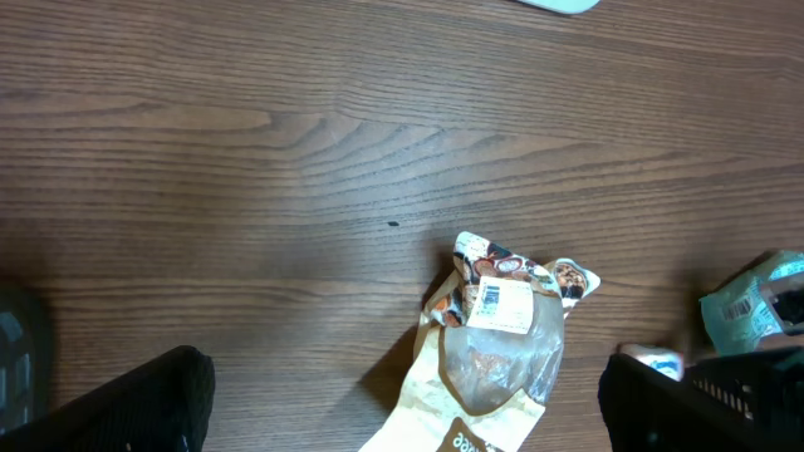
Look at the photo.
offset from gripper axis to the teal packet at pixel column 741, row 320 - right 311 millimetres, down 168 millimetres
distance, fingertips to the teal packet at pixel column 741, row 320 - 419 millimetres
